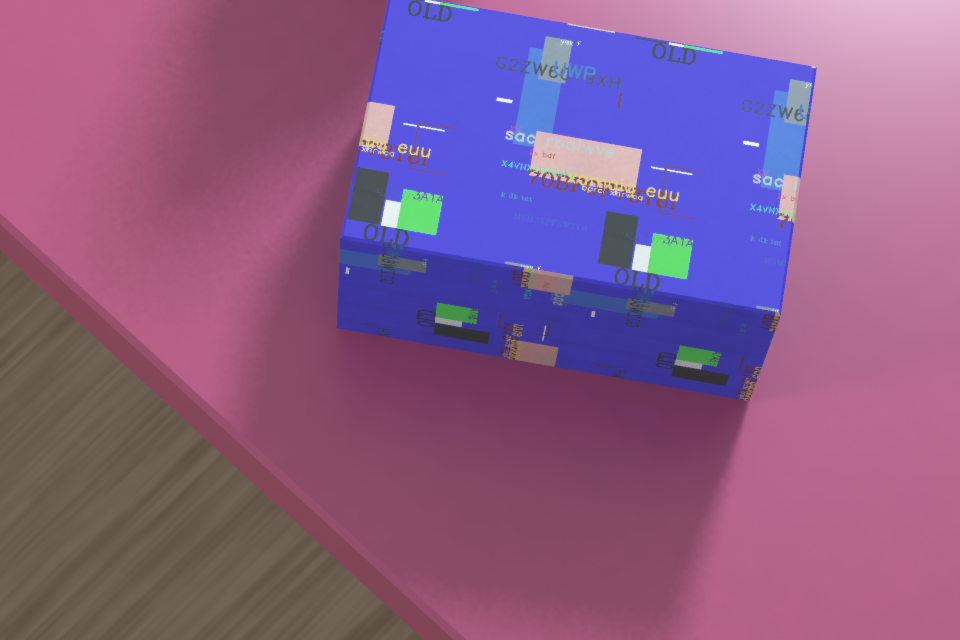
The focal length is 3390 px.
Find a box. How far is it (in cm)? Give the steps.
Pixel: (574, 197)
Endpoints: (356, 158), (791, 235)
Apparent size = √((791 − 356)² + (235 − 158)²) = 442 px
Real size ≈ 12.1 cm
Distance from the camera = focal length × real size ÷ apparent size = 3390 × 12.1 ÷ 442 = 92.8 cm
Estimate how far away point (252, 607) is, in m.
1.86
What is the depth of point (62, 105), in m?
1.01
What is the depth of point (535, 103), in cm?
93.9
